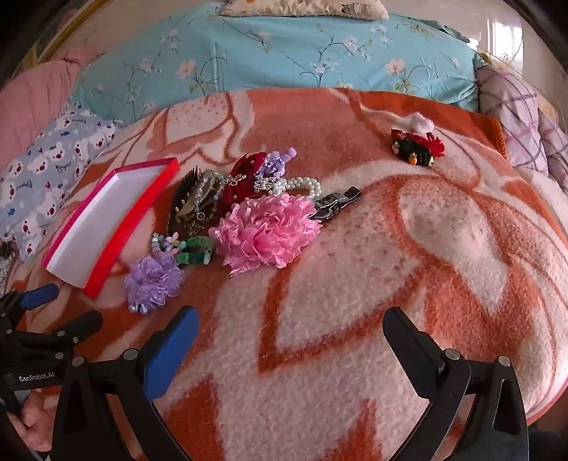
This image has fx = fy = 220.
Query: Estimate the camera's range to the point at (122, 325). Measure in metres.
Result: 0.173 m.
Query: Going by depth from the camera, is the point at (309, 359) the nearer one relative to the point at (254, 198)? Answer yes or no.
Result: Yes.
Query: How much depth separates the point at (232, 246) from the point at (471, 173) (metres)?
Result: 0.112 m.
Query: Depth to the point at (371, 351), please. Measure in metres.
Result: 0.128 m.
